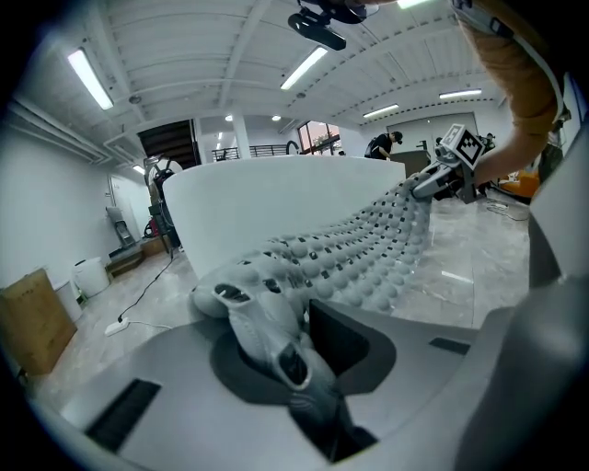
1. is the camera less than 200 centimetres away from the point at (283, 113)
no
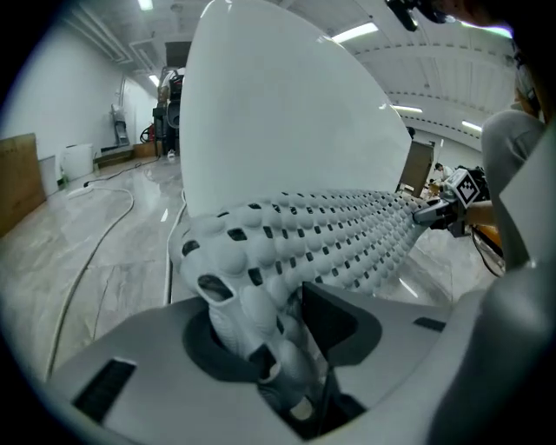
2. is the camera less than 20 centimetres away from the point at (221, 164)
no
